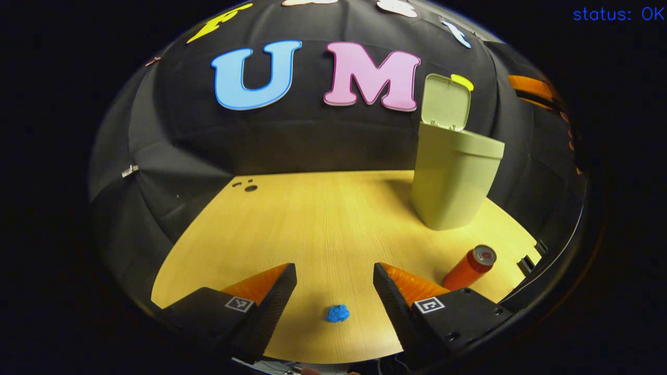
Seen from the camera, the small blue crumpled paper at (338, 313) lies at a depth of 190 mm.
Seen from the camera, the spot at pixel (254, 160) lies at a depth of 623 mm.
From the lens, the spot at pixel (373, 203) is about 508 mm away.
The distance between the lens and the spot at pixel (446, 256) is 292 mm.
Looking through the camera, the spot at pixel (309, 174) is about 699 mm away.
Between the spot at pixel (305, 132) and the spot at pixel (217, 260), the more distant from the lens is the spot at pixel (305, 132).
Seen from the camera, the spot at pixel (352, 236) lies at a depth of 374 mm.
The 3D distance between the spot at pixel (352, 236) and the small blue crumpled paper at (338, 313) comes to 208 mm.
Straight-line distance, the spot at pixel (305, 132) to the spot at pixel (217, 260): 534 mm.
